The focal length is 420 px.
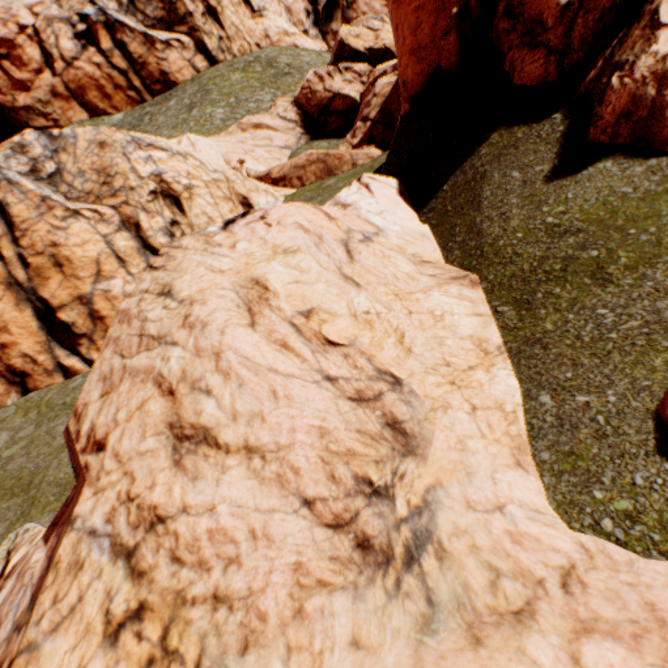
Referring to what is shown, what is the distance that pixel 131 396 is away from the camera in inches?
135

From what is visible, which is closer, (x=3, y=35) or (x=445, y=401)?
(x=445, y=401)

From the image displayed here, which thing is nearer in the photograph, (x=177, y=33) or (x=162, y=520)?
(x=162, y=520)

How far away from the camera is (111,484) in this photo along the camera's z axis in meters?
3.11

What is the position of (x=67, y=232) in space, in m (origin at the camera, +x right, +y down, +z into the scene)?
(-9.63, -3.63, 16.06)

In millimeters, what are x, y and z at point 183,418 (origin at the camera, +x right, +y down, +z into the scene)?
(-1128, 654, 3201)

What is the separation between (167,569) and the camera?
2.77 meters

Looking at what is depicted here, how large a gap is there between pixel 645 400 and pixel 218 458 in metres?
3.24

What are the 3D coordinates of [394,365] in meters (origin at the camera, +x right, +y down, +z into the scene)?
(0.54, 0.29, 3.67)

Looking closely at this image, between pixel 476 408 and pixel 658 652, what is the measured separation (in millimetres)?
1845

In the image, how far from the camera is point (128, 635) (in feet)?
8.30

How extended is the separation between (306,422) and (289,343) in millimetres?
727

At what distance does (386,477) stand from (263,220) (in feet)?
10.8

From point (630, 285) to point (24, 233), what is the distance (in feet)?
60.8

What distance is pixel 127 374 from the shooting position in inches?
142

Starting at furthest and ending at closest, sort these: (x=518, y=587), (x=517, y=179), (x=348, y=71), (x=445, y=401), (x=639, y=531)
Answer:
1. (x=348, y=71)
2. (x=517, y=179)
3. (x=445, y=401)
4. (x=639, y=531)
5. (x=518, y=587)

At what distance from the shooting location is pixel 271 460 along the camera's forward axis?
3.06 meters

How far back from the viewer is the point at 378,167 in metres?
21.6

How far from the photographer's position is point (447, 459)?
3084mm

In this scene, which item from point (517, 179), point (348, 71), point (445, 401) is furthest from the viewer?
point (348, 71)

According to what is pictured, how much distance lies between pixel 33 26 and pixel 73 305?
4934 cm

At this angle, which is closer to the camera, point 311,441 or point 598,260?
point 311,441

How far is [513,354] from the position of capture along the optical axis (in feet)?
12.6
